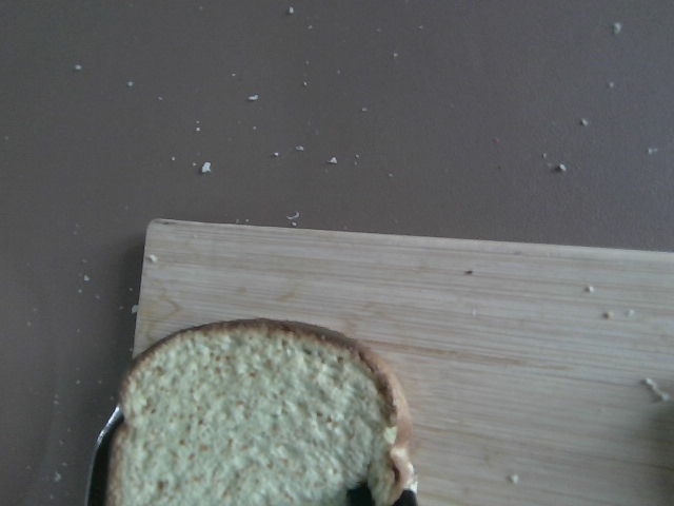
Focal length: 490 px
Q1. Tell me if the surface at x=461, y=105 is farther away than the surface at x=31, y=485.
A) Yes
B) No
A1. B

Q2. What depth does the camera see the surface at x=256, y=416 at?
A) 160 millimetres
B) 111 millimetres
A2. A

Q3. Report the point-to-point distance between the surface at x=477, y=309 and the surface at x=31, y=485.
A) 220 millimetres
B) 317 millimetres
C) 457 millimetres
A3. A

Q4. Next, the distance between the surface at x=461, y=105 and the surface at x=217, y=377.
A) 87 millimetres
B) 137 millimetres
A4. B

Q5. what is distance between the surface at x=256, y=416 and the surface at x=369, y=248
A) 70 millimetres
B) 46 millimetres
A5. A

